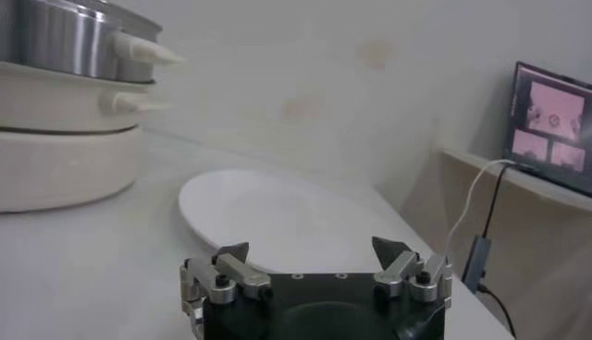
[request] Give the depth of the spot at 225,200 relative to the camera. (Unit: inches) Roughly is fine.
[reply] 18
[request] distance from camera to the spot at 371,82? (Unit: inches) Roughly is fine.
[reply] 30
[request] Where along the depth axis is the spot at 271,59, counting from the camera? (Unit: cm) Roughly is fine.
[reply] 72
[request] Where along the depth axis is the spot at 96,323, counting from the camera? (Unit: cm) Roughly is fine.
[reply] 22
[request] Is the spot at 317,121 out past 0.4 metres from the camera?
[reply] Yes.
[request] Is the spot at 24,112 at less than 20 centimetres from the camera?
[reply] No.
